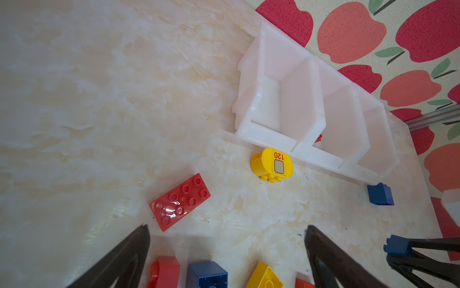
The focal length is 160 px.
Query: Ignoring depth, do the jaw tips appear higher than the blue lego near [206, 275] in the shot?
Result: Yep
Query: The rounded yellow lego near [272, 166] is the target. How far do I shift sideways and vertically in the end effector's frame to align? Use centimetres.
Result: right 7.1, down 5.4
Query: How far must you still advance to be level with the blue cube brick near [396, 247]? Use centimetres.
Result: 7.7
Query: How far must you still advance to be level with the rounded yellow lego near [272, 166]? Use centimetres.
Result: 13.9
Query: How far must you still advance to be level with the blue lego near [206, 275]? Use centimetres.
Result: 2.4
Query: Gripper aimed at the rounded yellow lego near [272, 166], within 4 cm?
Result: Nope
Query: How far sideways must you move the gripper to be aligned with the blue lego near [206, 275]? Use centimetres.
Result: left 1.8
